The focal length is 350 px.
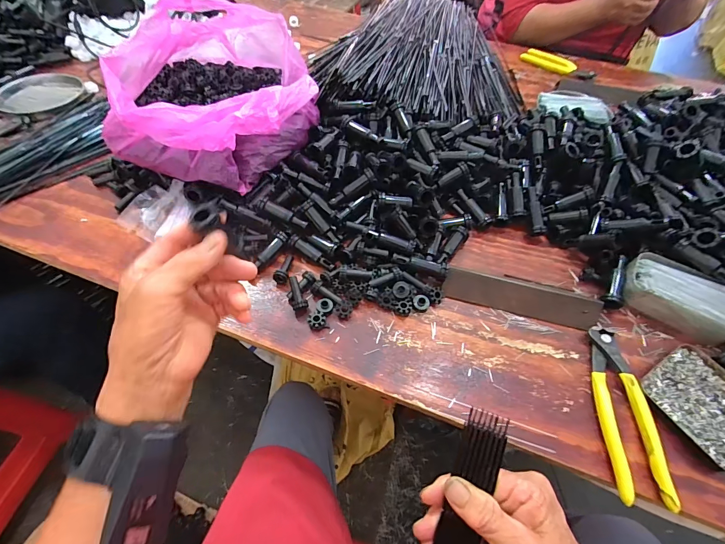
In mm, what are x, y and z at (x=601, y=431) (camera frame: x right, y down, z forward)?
(228, 153, 339)

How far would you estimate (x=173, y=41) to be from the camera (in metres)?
0.455

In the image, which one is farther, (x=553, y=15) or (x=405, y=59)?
(x=553, y=15)

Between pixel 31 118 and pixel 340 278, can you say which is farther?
pixel 31 118

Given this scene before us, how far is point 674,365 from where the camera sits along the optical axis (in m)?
0.371

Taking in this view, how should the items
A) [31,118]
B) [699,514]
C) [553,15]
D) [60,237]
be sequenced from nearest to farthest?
[699,514] → [60,237] → [31,118] → [553,15]

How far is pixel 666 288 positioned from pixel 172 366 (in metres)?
0.500

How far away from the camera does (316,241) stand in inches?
17.82

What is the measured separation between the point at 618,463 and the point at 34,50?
1112mm

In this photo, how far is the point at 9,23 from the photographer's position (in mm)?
683

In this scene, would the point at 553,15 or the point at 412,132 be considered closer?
the point at 412,132

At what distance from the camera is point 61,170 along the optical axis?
0.521 meters

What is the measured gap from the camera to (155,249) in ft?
0.903

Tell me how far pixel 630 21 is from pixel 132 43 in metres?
0.979

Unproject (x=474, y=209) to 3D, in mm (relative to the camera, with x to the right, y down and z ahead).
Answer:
(153, -85, 481)

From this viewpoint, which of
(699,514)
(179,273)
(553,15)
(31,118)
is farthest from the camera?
(553,15)

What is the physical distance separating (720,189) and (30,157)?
956mm

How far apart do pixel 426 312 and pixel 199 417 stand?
2.840 ft

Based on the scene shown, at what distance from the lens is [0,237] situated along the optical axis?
452 mm

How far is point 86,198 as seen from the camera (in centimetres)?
49.8

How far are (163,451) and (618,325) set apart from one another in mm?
471

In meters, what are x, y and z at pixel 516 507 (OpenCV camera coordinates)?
(0.111, 0.170, 0.255)

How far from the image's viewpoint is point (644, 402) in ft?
1.126
